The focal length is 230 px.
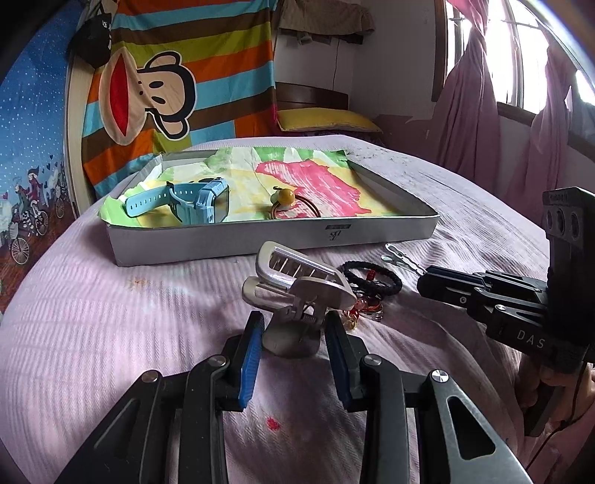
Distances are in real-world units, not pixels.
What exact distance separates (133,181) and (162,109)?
127.0 cm

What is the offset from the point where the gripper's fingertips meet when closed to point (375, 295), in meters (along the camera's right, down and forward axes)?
(0.061, -0.008, 0.032)

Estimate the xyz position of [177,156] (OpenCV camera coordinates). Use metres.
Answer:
(-0.186, -0.165, 0.306)

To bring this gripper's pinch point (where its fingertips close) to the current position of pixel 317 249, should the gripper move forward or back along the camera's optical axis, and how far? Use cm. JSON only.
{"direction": "forward", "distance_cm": 7.5}

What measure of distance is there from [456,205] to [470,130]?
857 millimetres

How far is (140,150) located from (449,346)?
137.1 centimetres

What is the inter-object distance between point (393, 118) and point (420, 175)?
3.886ft

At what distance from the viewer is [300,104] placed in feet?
4.817

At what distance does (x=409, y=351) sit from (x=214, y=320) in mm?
114

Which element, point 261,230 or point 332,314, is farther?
point 261,230

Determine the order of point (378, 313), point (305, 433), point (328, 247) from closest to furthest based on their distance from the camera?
point (305, 433)
point (378, 313)
point (328, 247)

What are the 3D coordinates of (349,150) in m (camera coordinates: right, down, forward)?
(0.140, -0.277, 0.522)

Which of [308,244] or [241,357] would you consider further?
[308,244]

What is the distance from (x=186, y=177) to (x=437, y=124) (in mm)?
1272

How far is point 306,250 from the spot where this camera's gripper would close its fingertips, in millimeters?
82

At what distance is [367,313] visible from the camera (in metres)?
0.149

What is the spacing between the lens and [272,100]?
1.179 meters

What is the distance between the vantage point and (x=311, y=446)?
0.067m

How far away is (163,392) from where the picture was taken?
2.38 inches

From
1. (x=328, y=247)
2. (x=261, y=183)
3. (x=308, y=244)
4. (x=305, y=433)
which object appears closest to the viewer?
(x=305, y=433)

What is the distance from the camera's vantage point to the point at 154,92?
905 mm

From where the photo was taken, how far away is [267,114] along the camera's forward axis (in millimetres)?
1214

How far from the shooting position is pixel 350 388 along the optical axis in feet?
0.217

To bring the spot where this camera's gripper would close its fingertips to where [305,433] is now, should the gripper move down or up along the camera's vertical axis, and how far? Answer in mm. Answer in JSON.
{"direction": "down", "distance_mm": 35}

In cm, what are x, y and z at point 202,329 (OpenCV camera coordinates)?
(-4.8, 3.7, 11.0)

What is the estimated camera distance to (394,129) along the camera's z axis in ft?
4.091

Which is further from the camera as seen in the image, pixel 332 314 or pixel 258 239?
pixel 258 239
